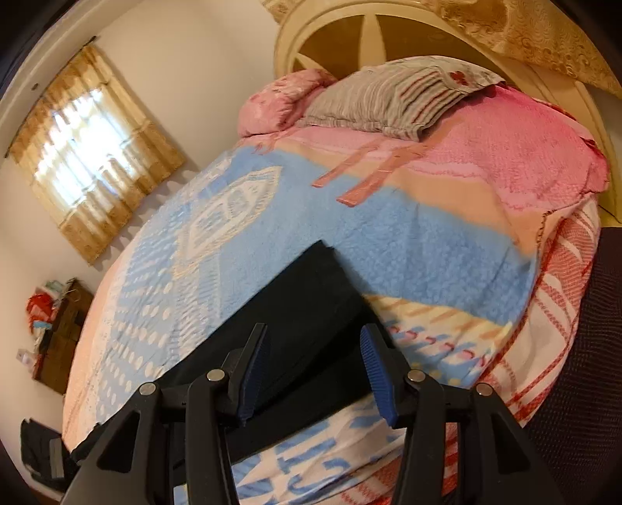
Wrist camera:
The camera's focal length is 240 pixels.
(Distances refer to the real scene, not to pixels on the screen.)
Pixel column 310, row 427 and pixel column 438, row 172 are 25.8 cm apart.
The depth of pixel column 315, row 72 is 85.3 cm.
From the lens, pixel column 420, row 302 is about 14.0 cm away.
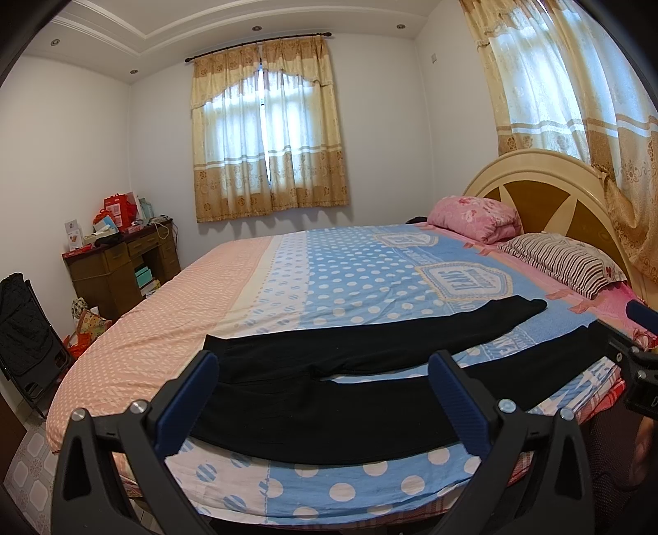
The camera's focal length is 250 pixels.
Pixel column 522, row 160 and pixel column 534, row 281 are 91.5 cm apart.
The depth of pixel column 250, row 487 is 23.0 cm.
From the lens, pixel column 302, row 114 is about 205.0 cm away.
